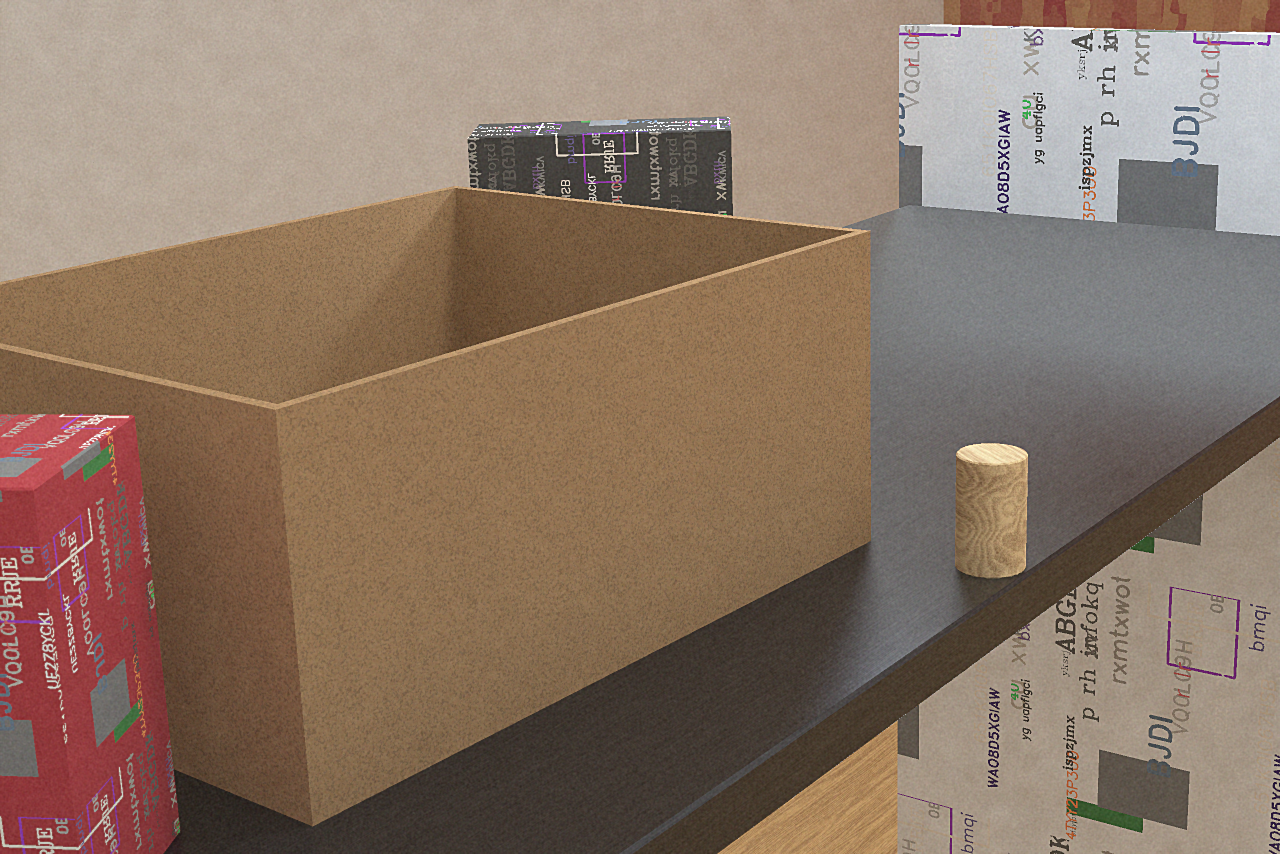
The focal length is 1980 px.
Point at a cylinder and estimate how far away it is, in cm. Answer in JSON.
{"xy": [991, 510], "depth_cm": 100.1}
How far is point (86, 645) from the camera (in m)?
0.688
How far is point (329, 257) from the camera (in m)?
1.132
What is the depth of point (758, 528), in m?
0.987
